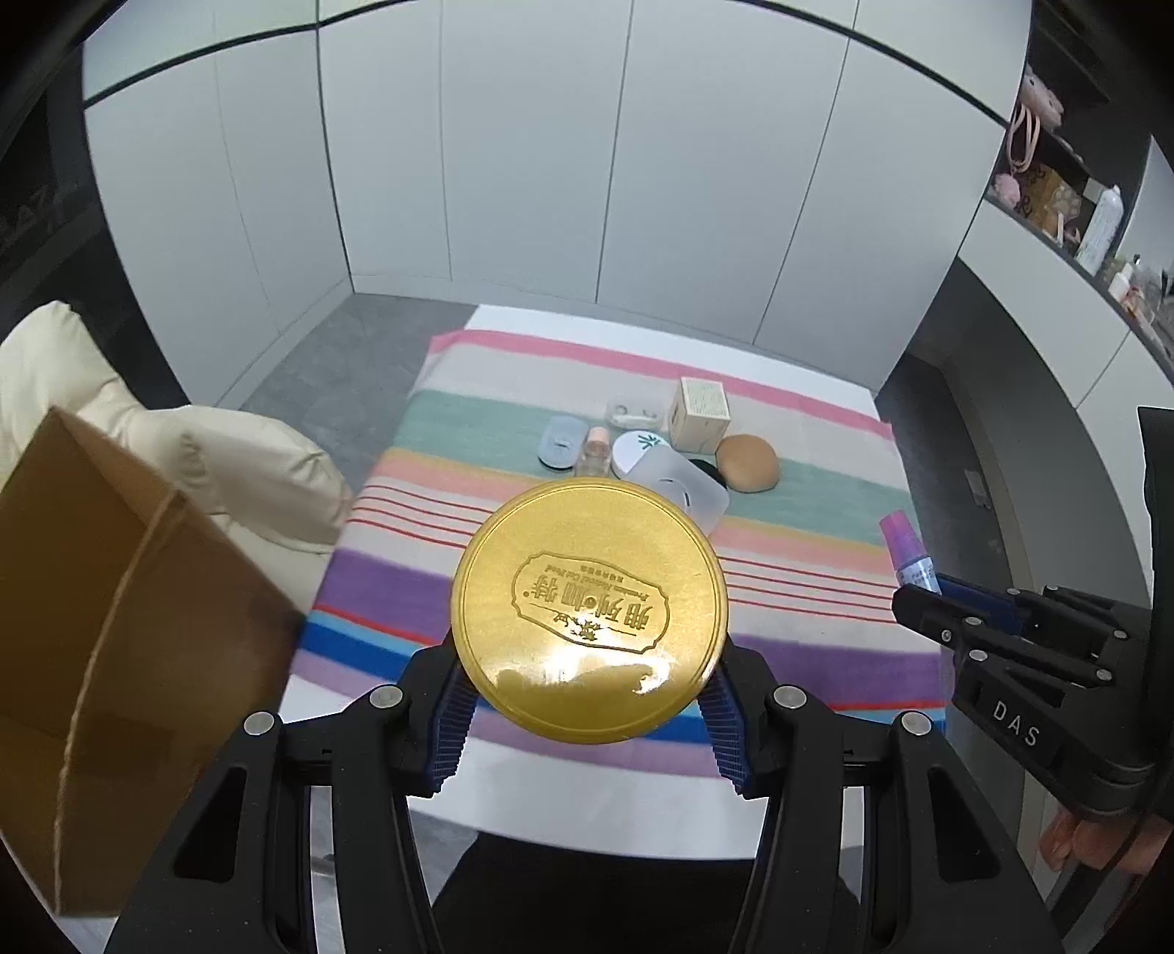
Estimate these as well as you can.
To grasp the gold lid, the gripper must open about 2.2 in.
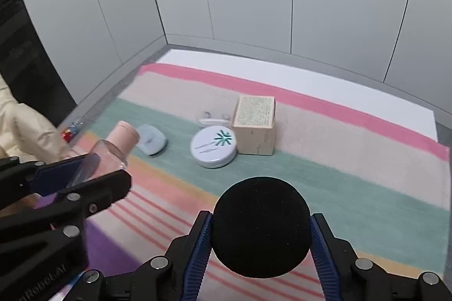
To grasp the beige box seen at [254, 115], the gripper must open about 1.8 in.
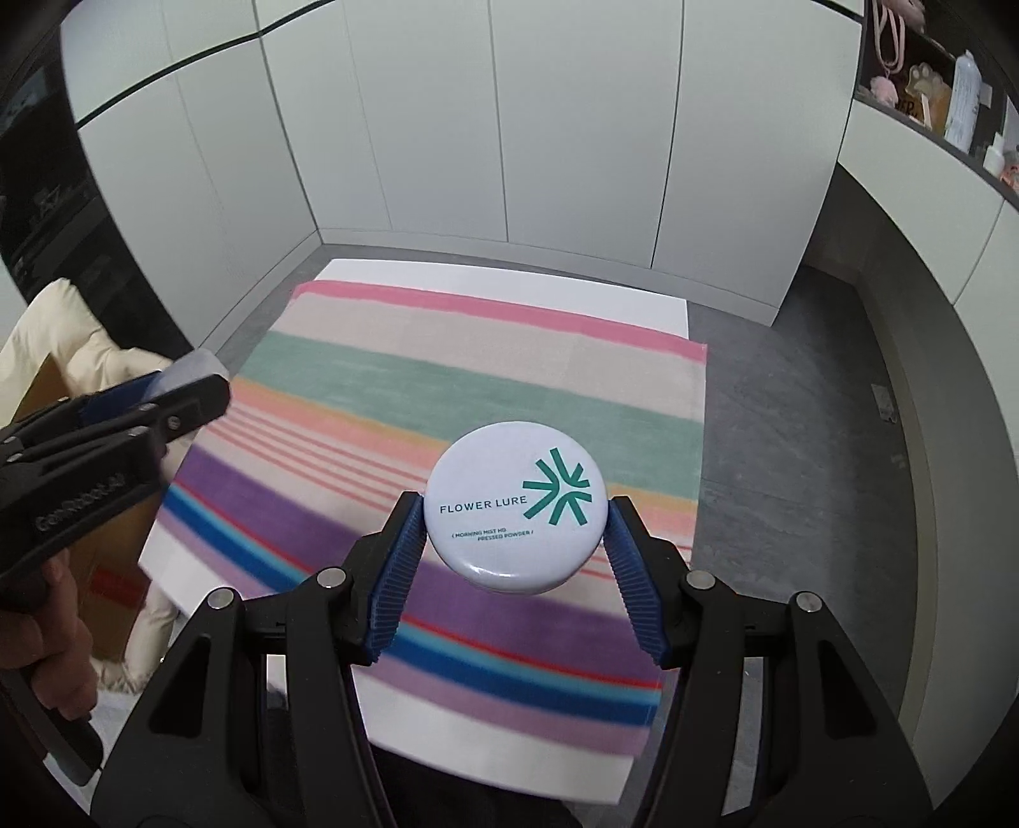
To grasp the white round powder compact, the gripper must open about 2.1 in.
